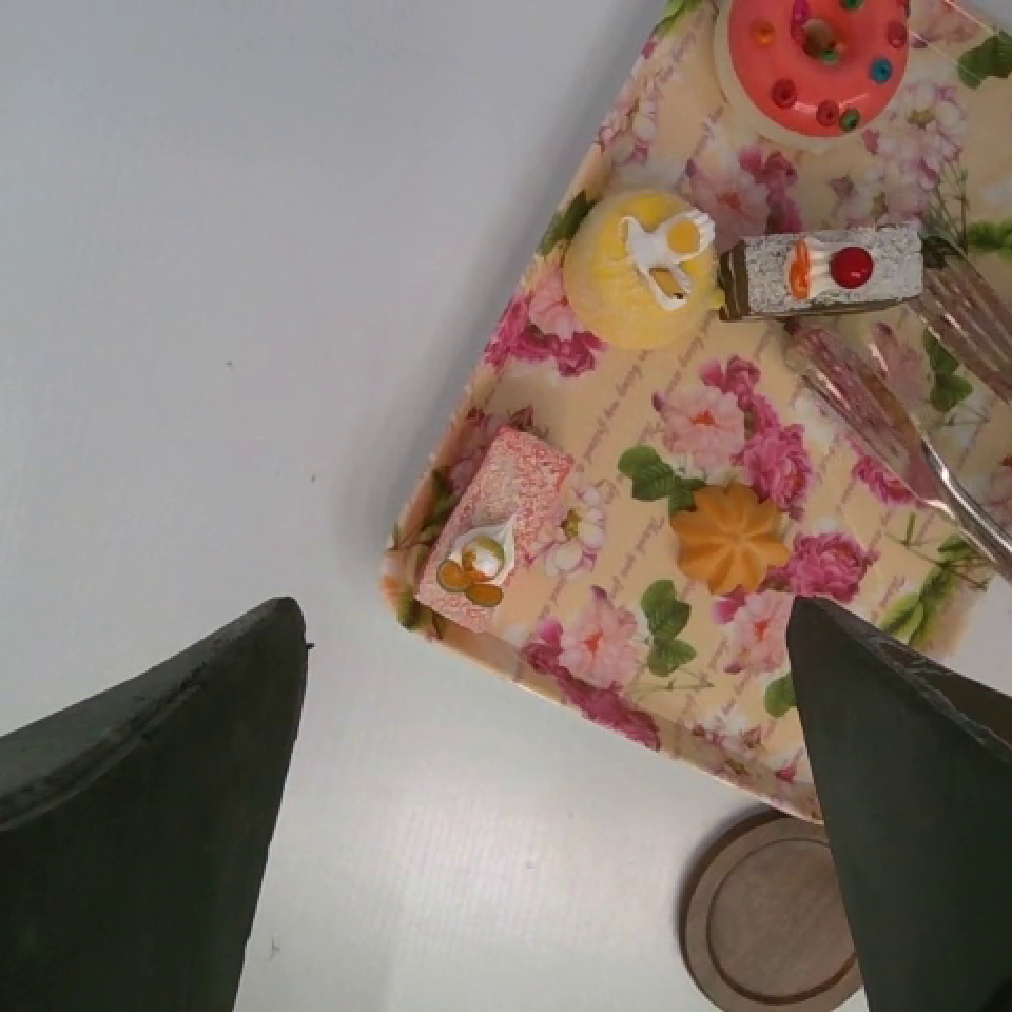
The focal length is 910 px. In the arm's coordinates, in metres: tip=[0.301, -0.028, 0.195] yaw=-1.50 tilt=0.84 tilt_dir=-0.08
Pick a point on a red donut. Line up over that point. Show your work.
Red donut: pixel (810, 53)
Going straight down, the gripper lands at: (480, 545)
Gap right in the image: about 0.115 m
Gap up in the image: about 0.165 m
Image right, in the arm's axes = (cos(yaw), sin(yaw)) = (cos(-1.50), sin(-1.50)) = (0.071, -0.997)
Image up, in the arm's axes = (-sin(yaw), cos(yaw)) = (0.997, 0.071)
Move = gap right * image right + gap up * image up = 0.115 * (0.071, -0.997) + 0.165 * (0.997, 0.071) = (0.173, -0.103) m
Target = tip + move = (0.301, -0.028) + (0.173, -0.103) = (0.474, -0.131) m
Distance to move = sqrt(0.173^2 + (-0.103)^2) = 0.201 m
Lined up before moving (within 0.02 m)? 0.201 >= 0.02, so no
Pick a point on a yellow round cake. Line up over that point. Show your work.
Yellow round cake: pixel (641, 264)
Going straight down, the gripper lands at: (480, 545)
Gap right in the image: about 0.055 m
Gap up in the image: about 0.091 m
Image right, in the arm's axes = (cos(yaw), sin(yaw)) = (cos(-1.50), sin(-1.50)) = (0.071, -0.997)
Image up, in the arm's axes = (-sin(yaw), cos(yaw)) = (0.997, 0.071)
Move = gap right * image right + gap up * image up = 0.055 * (0.071, -0.997) + 0.091 * (0.997, 0.071) = (0.095, -0.048) m
Target = tip + move = (0.301, -0.028) + (0.095, -0.048) = (0.396, -0.076) m
Distance to move = sqrt(0.095^2 + (-0.048)^2) = 0.106 m
Lined up before moving (within 0.02 m)? 0.106 >= 0.02, so no
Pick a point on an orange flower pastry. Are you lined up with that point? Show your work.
Orange flower pastry: pixel (728, 532)
Going straight down, the gripper lands at: (480, 545)
Gap right in the image: about 0.096 m
Gap up in the image: about 0.000 m
Image right, in the arm's axes = (cos(yaw), sin(yaw)) = (cos(-1.50), sin(-1.50)) = (0.071, -0.997)
Image up, in the arm's axes = (-sin(yaw), cos(yaw)) = (0.997, 0.071)
Move = gap right * image right + gap up * image up = 0.096 * (0.071, -0.997) + 0.000 * (0.997, 0.071) = (0.007, -0.096) m
Target = tip + move = (0.301, -0.028) + (0.007, -0.096) = (0.308, -0.124) m
Distance to move = sqrt(0.007^2 + (-0.096)^2) = 0.096 m
Lined up (within 0.02 m)? 0.096 >= 0.02, so no
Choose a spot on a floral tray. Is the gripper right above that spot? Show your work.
Floral tray: pixel (996, 152)
Going straight down, the gripper lands at: (480, 545)
Gap right in the image: about 0.205 m
Gap up in the image: about 0.146 m
Image right, in the arm's axes = (cos(yaw), sin(yaw)) = (cos(-1.50), sin(-1.50)) = (0.071, -0.997)
Image up, in the arm's axes = (-sin(yaw), cos(yaw)) = (0.997, 0.071)
Move = gap right * image right + gap up * image up = 0.205 * (0.071, -0.997) + 0.146 * (0.997, 0.071) = (0.160, -0.194) m
Target = tip + move = (0.301, -0.028) + (0.160, -0.194) = (0.461, -0.222) m
Distance to move = sqrt(0.160^2 + (-0.194)^2) = 0.251 m
Lined up (within 0.02 m)? 0.251 >= 0.02, so no
